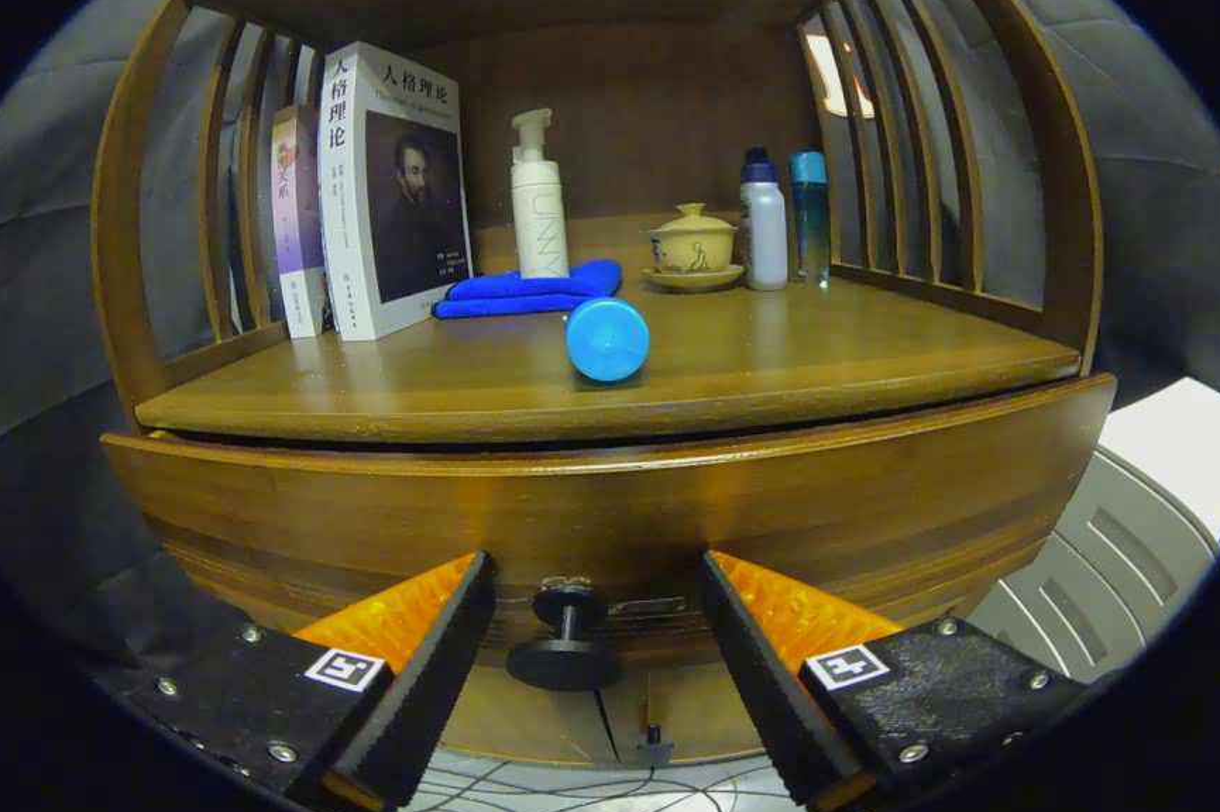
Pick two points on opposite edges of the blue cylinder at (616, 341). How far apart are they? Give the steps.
True span ≈ 3.1 cm
Opposite edges: (564, 341), (649, 341)
Apparent span = 649 - 564 = 85 px
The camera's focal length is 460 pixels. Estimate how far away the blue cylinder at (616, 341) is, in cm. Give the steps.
Distance = focal length * true span / apparent span = 460 * 3.1 / 85 = 16.8 cm
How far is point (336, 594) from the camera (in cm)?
14.6
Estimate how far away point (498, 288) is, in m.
0.349
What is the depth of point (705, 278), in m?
0.357
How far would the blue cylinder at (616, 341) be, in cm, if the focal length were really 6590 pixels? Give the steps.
Distance = focal length * true span / apparent span = 6590 * 3.1 / 85 = 240.3 cm
